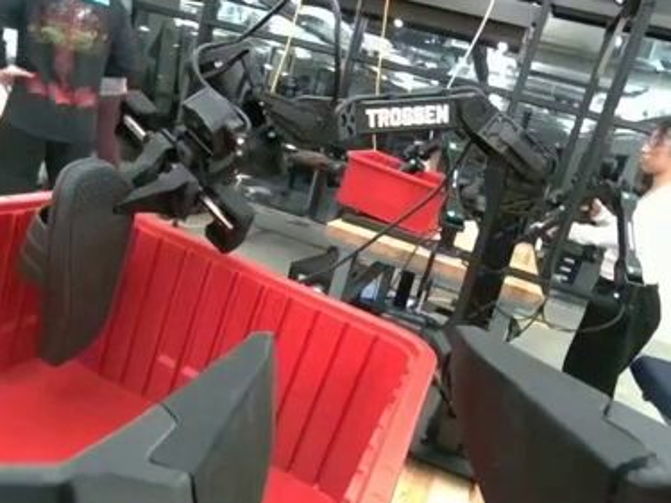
1. Which of the point at (532, 249) and the point at (509, 206) is the camera farther from?
(A) the point at (532, 249) (B) the point at (509, 206)
A
2. From the camera, how far is the point at (285, 448)?
(A) 148 centimeters (B) 96 centimeters (C) 62 centimeters
C
3. What's the distance to the point at (469, 489) from the camera position?
(A) 73 centimeters (B) 123 centimeters
A
4. Camera-to-point at (342, 102) range?
(A) 116 centimeters (B) 64 centimeters
B
5. Range to the point at (208, 158)?
(A) 58 centimeters (B) 31 centimeters
A
6. distance from camera to the point at (288, 341)?
(A) 19 centimeters (B) 60 centimeters (C) 34 centimeters
B
